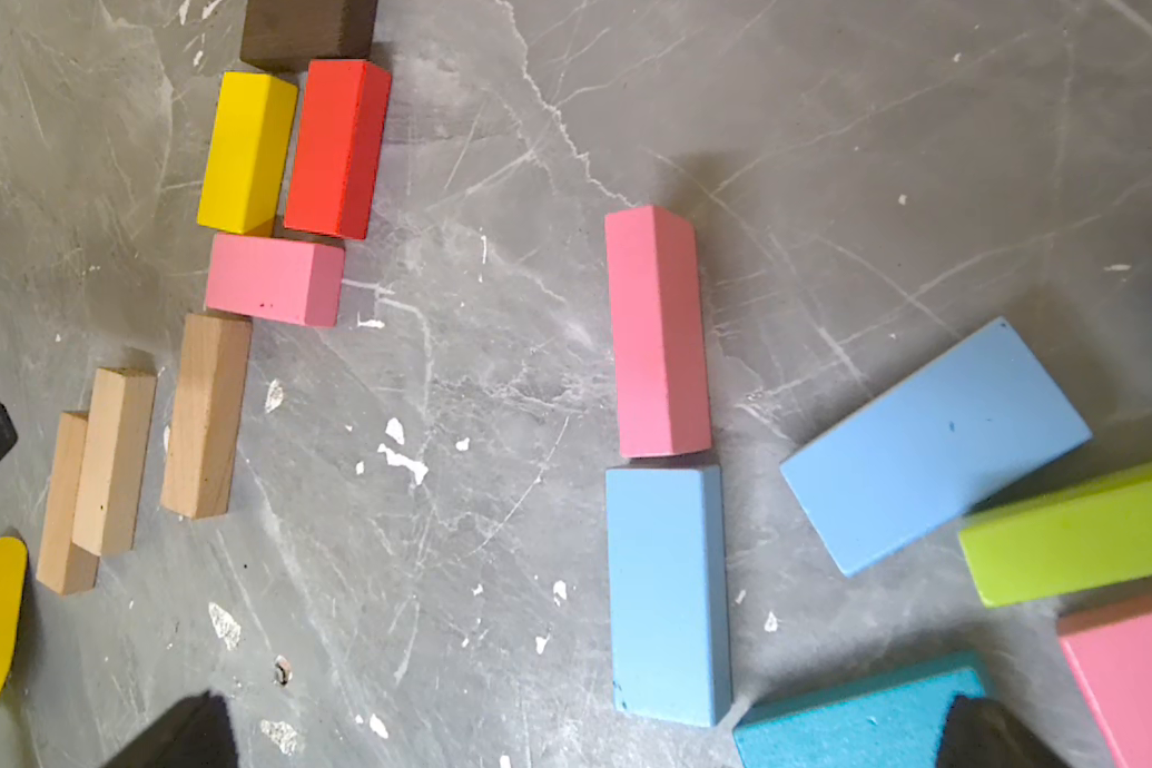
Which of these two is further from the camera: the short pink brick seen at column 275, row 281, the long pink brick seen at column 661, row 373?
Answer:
short pink brick
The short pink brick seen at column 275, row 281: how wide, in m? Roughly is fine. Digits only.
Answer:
0.03
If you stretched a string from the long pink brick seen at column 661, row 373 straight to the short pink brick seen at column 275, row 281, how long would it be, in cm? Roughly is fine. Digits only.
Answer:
17
